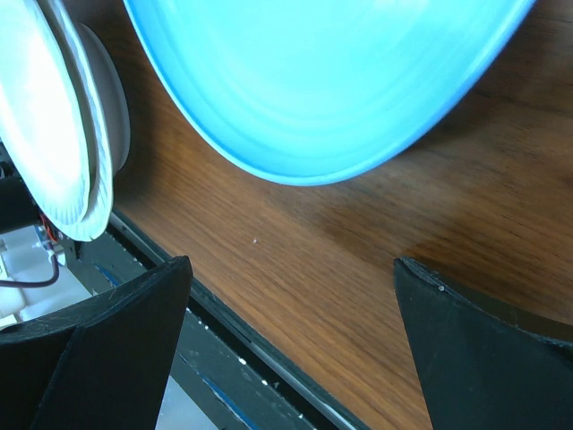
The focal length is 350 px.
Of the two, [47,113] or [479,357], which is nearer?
[479,357]

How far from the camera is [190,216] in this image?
0.811ft

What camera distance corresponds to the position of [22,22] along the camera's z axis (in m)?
0.23

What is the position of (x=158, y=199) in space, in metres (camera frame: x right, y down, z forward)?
(-0.103, -0.016, 0.268)

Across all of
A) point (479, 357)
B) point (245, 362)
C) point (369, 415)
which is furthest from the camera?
point (245, 362)

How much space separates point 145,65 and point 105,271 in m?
0.25

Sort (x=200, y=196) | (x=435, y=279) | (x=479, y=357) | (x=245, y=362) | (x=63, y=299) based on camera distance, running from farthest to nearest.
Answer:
1. (x=63, y=299)
2. (x=245, y=362)
3. (x=200, y=196)
4. (x=435, y=279)
5. (x=479, y=357)

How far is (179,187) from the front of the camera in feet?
0.80

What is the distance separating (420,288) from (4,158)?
552 mm

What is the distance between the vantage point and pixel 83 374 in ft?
0.25

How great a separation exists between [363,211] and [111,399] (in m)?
0.12

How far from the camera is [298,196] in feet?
0.59

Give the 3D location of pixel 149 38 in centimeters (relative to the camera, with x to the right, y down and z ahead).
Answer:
(-7.0, -8.8, 16.9)

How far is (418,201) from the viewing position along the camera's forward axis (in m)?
0.14

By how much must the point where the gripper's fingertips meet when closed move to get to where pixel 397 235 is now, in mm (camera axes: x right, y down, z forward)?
(46, -12, 2)

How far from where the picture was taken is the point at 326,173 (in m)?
0.13

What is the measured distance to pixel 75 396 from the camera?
0.237 feet

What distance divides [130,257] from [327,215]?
235 millimetres

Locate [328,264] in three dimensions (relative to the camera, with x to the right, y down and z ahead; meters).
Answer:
(0.018, 0.023, 0.182)

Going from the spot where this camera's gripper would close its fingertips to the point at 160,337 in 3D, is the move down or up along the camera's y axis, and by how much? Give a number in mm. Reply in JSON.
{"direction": "down", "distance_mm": 21}

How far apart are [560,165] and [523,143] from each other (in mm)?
12

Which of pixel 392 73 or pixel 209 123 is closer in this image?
pixel 392 73

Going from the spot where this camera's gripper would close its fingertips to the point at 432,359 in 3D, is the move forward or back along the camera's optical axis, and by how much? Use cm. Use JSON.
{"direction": "back", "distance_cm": 4.1}

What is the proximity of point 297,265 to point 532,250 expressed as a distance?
0.11 meters

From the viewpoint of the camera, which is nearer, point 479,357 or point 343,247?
point 479,357

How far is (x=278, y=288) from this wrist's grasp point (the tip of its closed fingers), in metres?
0.07

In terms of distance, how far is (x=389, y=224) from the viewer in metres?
0.15
